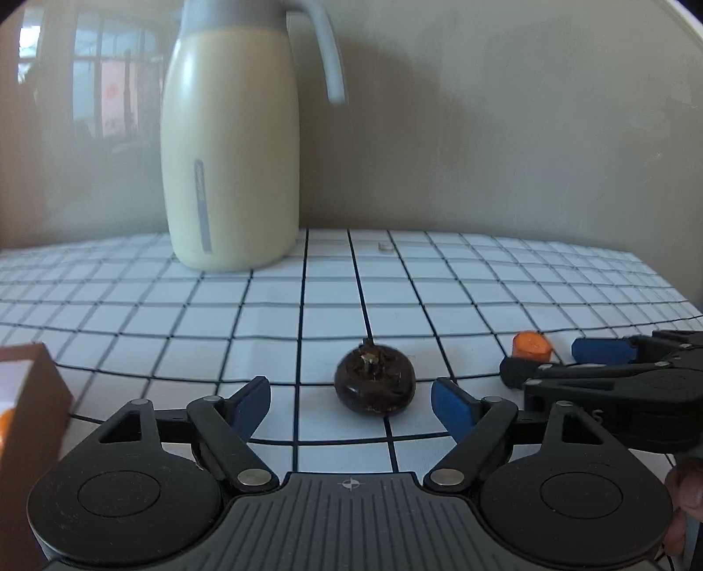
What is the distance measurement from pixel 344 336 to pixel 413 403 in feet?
0.23

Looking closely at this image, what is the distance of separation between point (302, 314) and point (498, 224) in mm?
323

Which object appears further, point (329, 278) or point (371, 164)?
point (371, 164)

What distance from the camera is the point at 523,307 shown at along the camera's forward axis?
0.889ft

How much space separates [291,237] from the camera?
315mm

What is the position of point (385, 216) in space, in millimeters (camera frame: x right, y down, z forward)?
(43, -111, 406)

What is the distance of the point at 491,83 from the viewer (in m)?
0.32

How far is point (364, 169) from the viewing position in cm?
37.1

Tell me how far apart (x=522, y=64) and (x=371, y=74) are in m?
0.20

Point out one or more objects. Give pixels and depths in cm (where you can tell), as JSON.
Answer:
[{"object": "brown box", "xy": [31, 422]}, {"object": "dark round fruit", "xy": [375, 380], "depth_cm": 16.1}, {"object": "gridded tabletop", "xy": [272, 303], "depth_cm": 25.5}, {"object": "cream jug", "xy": [230, 149], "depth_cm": 22.7}]

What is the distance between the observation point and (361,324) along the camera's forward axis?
24.0 centimetres

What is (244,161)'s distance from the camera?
238mm

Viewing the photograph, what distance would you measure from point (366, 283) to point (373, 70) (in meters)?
0.25

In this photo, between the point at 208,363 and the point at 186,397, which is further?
the point at 208,363

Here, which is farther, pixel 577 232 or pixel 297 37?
pixel 577 232

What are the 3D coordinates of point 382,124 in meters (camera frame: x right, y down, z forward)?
(0.036, -0.209, 0.343)

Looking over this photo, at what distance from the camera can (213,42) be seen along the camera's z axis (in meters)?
0.18

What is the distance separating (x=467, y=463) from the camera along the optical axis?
0.07 meters
